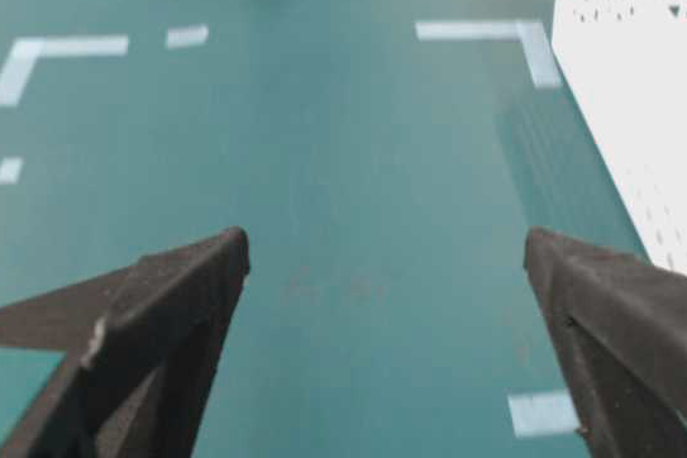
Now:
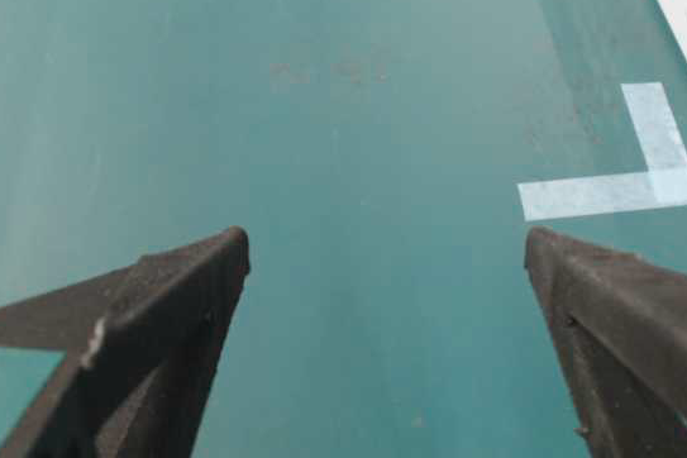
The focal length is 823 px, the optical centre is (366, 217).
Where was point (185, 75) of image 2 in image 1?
hidden
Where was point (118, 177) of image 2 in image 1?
hidden
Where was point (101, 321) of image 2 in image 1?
on the gripper
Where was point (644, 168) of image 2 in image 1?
hidden
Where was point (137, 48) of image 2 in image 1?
hidden
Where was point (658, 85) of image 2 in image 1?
hidden
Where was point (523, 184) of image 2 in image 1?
[513, 402]
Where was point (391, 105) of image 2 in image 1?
[393, 324]
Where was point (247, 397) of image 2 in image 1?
out of view
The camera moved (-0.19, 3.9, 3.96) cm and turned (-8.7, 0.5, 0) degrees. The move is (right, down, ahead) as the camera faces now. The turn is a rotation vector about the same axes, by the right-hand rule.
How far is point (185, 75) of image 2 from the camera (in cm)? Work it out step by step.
In image 1: hidden, so can't triangulate
Depth by eye ~ 35.9 cm
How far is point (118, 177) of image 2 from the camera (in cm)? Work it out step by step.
In image 1: hidden, so can't triangulate
Depth by eye ~ 32.6 cm
